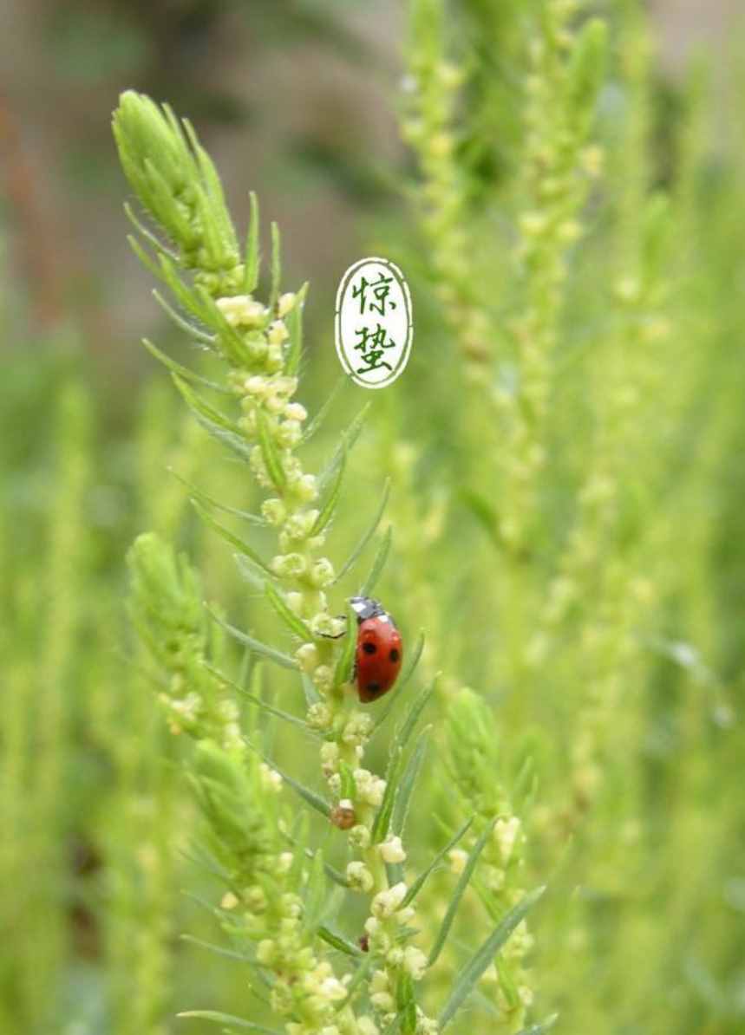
Prompt: How long is the green leaf at 459,895 at its longest point? In mm, please. Say it as you would aloud.
Response: ten millimetres

